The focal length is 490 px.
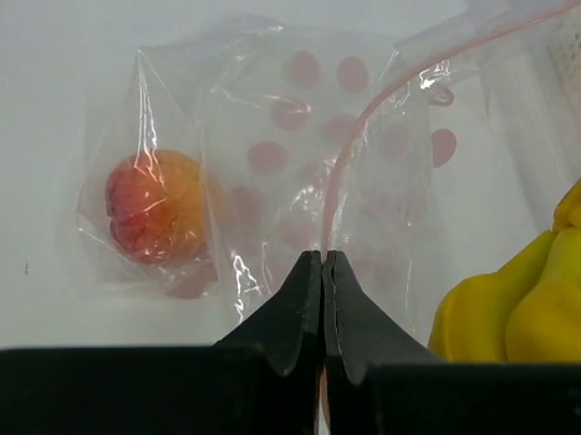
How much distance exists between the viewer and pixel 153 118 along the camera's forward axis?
331mm

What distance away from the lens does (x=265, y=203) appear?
0.327 metres

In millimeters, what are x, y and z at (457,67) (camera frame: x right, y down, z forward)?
(141, -127, 398)

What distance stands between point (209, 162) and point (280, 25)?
5.28 inches

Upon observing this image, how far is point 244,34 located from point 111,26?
9.6 centimetres

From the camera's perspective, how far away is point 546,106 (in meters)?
0.400

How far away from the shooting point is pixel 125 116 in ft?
1.076

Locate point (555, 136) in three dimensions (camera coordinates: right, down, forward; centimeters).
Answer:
(22.1, -6.8, 38.9)

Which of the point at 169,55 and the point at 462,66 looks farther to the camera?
the point at 462,66

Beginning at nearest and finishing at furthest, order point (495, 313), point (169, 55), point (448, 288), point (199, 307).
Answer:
point (495, 313) → point (199, 307) → point (448, 288) → point (169, 55)

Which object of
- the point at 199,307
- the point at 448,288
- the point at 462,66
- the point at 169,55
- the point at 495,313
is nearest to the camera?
the point at 495,313

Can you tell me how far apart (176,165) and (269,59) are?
0.123m

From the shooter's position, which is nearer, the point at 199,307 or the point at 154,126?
the point at 199,307

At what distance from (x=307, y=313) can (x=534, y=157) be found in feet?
1.138

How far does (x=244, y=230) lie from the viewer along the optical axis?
316 mm

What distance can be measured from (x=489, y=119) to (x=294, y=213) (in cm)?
18.4

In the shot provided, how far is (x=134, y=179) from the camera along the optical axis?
0.921 feet

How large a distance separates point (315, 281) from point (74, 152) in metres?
0.248

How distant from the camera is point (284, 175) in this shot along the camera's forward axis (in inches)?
13.27

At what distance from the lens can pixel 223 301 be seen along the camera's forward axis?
0.967 ft

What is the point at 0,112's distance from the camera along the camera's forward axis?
1.032ft

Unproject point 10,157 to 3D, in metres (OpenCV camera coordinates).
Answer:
(-0.171, -0.037, 0.305)
